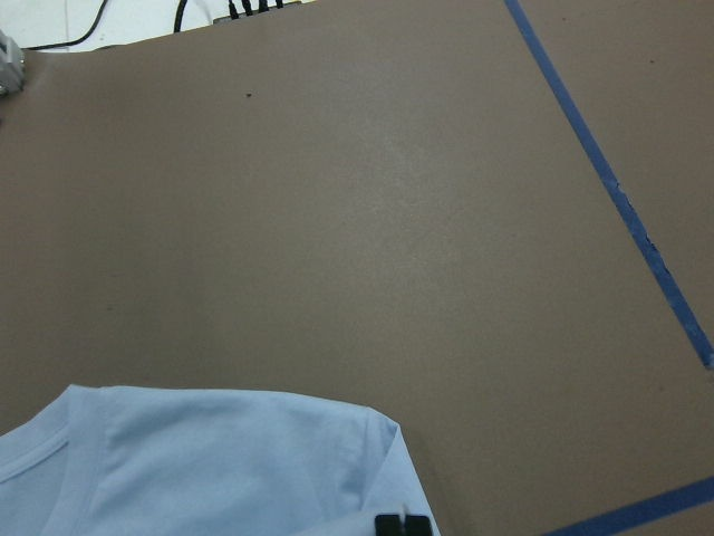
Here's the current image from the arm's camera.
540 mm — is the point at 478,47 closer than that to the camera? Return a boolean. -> True
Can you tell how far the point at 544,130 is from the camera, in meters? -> Maybe 0.355 m.
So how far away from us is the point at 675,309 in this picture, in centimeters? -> About 30.2 cm.
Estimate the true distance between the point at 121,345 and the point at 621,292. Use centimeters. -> They're about 29.8 cm apart.
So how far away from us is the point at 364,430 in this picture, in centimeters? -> The depth is 27.7 cm.
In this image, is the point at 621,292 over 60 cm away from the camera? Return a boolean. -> False
